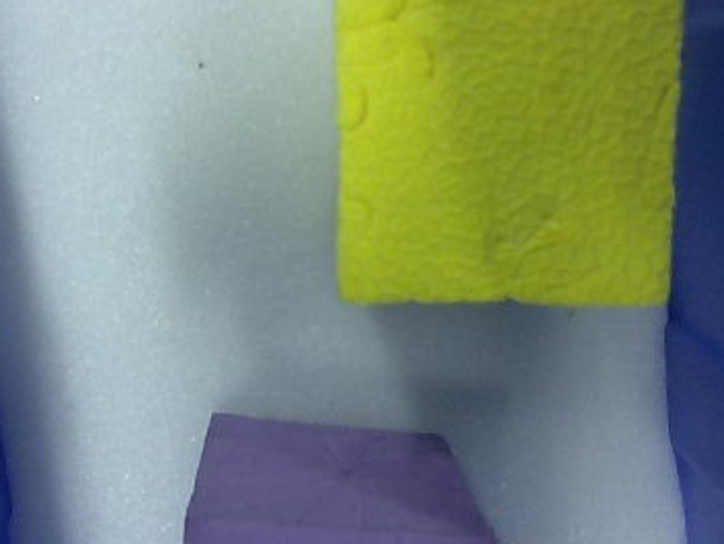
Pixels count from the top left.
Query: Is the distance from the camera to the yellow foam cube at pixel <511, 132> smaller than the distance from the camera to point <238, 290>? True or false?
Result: True
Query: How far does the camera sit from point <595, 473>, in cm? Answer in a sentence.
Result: Measured from the camera, point <595, 473> is 25 cm away.
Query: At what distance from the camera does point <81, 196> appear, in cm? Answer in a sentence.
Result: Point <81, 196> appears at a camera distance of 23 cm.
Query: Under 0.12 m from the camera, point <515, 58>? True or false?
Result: False
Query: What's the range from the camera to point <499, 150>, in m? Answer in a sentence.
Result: Looking through the camera, point <499, 150> is about 0.17 m away.
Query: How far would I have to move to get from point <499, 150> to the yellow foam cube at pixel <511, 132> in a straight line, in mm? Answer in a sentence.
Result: In the real scene, point <499, 150> and the yellow foam cube at pixel <511, 132> are separated by 4 mm, point to point.
